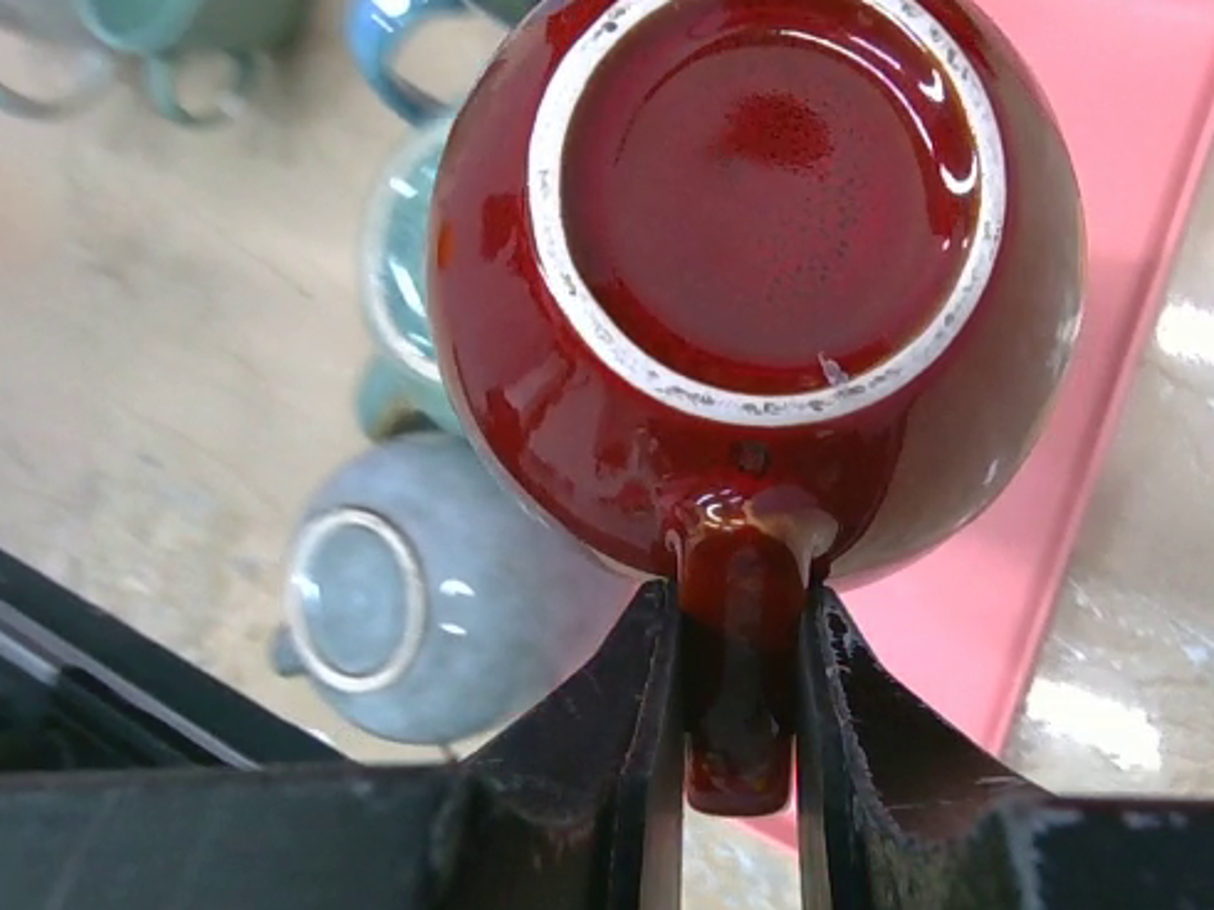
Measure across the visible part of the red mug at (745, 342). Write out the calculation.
Actual size ≈ 8.5 cm
Endpoints: (450, 138), (982, 507)
Size in the image = √((982 - 450)² + (507 - 138)²) = 647 px
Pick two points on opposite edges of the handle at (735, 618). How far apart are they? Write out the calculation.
Actual size ≈ 3.9 cm
Endpoints: (711, 812), (749, 512)
Size in the image = √((749 - 711)² + (812 - 512)²) = 302 px
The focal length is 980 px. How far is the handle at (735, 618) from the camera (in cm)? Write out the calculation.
Depth = focal length × actual size / size in the image = 980 × 3.9 / 302 = 12.7 cm
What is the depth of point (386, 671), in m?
0.270
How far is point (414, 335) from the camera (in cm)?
26.7
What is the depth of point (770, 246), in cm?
11.1
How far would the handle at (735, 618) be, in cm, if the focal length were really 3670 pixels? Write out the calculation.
Depth = focal length × actual size / size in the image = 3670 × 3.9 / 302 = 47.4 cm
